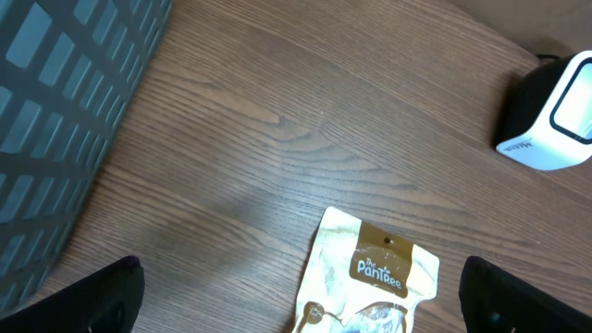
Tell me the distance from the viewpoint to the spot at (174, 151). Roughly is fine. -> I'd estimate 12 inches.
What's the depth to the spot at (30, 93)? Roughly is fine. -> Maybe 6 inches.
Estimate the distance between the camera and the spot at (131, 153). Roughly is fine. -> Roughly 12 inches from the viewpoint.
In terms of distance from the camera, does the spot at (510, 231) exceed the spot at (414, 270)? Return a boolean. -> True
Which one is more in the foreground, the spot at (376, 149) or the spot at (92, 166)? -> The nearer one is the spot at (92, 166).
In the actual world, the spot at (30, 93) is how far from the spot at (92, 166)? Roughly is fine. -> Roughly 5 inches in a straight line.
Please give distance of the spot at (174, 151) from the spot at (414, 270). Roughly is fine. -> I get 11 inches.
